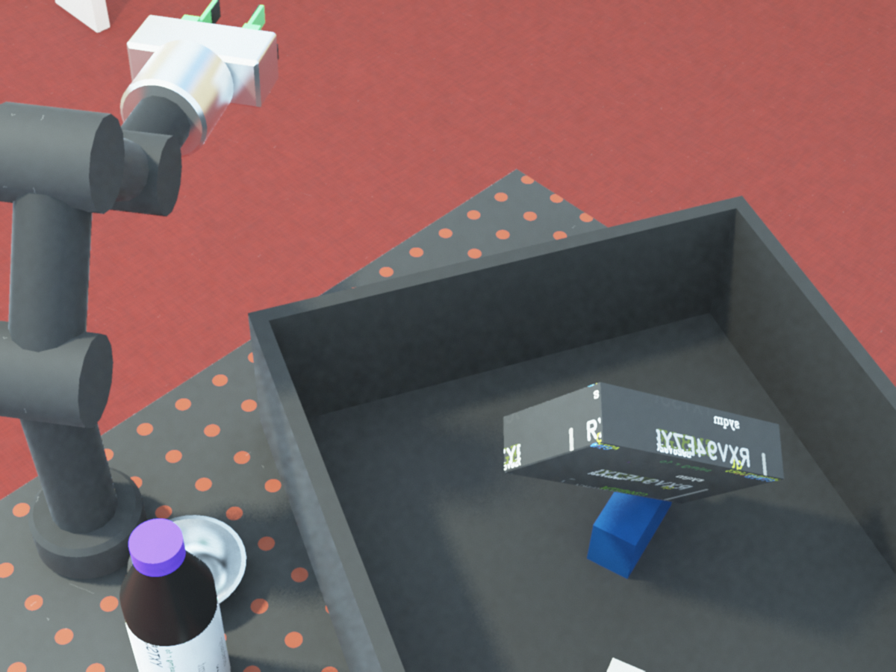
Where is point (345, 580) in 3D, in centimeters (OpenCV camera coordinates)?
(-6.2, 14.7, 77.8)

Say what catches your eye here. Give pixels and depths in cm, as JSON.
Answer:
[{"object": "bottle", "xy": [171, 604], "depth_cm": 73.7}, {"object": "block", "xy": [625, 531], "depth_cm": 88.9}]

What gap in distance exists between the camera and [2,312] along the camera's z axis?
7.789 ft

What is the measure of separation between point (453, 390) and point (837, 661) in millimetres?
349

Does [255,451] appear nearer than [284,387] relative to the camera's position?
No

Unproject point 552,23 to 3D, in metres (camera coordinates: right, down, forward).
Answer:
(0.250, -0.745, 3.082)

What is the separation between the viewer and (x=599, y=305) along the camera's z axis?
103.4cm

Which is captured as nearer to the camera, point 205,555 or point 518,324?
point 205,555

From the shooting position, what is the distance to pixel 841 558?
3.046ft

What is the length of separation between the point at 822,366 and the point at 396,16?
2.310 m

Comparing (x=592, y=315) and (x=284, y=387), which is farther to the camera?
(x=592, y=315)

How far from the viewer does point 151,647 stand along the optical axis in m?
0.758

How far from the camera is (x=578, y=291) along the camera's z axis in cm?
101.2

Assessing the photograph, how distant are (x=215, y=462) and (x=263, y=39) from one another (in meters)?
0.350

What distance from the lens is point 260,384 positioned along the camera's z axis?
0.943 m

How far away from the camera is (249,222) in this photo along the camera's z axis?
256.5cm

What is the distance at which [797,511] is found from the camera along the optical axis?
0.956 meters

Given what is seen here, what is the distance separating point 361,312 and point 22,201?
0.268m
